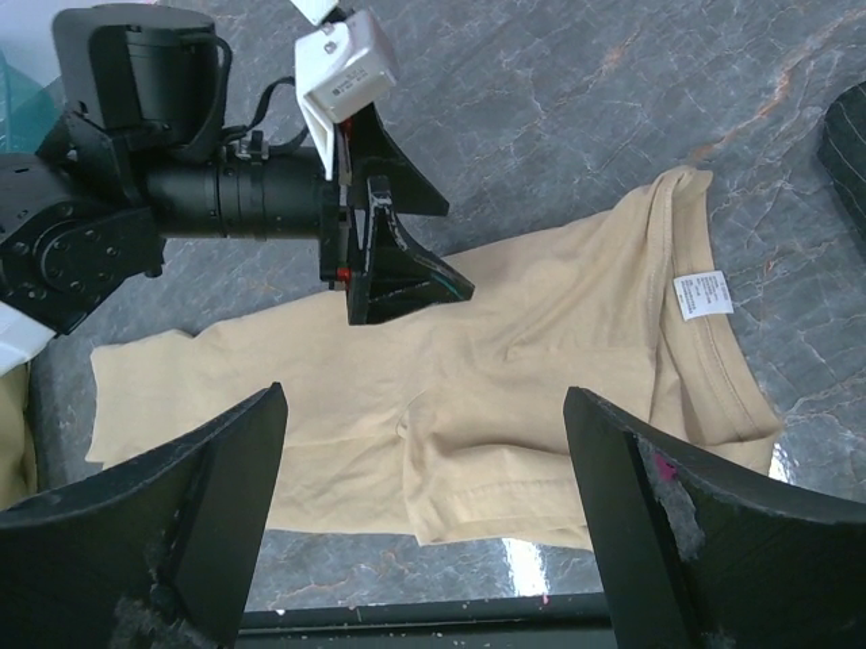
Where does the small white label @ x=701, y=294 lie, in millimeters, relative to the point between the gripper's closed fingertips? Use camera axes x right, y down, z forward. (176, -41, 189)
